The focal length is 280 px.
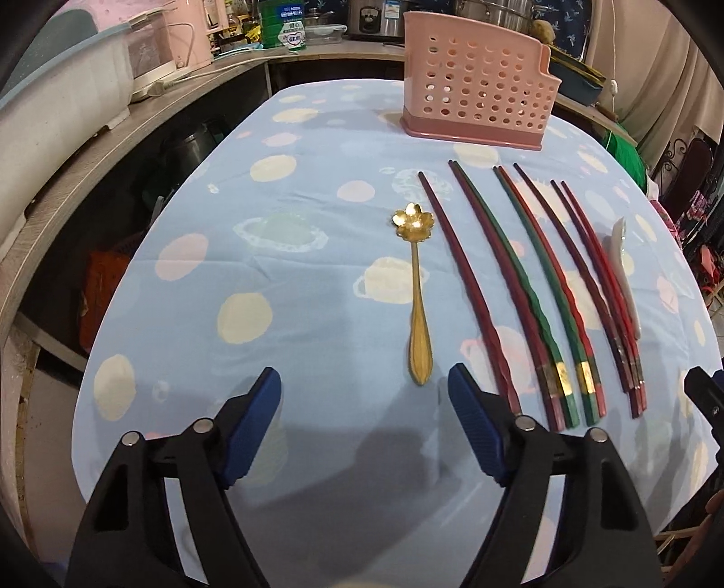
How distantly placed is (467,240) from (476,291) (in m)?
0.044

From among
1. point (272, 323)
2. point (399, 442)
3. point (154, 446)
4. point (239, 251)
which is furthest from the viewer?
point (239, 251)

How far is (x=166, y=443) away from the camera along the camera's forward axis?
0.062m

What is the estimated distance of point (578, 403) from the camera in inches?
4.57

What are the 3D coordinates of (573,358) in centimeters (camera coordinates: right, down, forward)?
(12.9, 4.0, 13.1)

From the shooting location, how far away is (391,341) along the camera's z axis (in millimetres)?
142

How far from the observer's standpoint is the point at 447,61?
191mm

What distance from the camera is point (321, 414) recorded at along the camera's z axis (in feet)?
0.396

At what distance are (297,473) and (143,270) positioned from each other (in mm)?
186

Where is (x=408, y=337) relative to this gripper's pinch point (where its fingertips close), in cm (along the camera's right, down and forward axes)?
(2.4, -1.2, 1.2)

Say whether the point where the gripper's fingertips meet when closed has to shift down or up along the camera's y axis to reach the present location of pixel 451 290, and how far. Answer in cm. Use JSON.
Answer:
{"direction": "up", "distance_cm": 3.7}

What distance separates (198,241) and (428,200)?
0.592 ft

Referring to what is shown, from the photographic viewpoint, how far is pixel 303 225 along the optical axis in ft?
0.617

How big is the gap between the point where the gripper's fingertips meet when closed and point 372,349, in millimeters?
12

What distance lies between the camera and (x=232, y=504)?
0.093 metres

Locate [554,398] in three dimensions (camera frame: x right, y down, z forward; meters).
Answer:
(0.106, 0.057, 0.118)

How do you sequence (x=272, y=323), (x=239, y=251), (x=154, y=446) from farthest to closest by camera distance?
(x=239, y=251) → (x=272, y=323) → (x=154, y=446)

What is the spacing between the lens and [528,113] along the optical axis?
23.0cm

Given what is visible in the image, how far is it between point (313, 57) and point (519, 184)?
2.031 feet

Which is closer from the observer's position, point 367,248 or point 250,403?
point 250,403

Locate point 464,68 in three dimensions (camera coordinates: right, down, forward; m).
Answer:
(0.102, -0.224, 0.194)

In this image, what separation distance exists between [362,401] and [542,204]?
0.228 m

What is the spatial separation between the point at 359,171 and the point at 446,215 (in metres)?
0.087

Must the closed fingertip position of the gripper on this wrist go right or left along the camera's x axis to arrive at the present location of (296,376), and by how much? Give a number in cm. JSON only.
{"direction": "left", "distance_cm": 3.2}

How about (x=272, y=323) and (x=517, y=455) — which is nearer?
(x=517, y=455)

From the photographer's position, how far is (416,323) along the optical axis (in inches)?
5.78
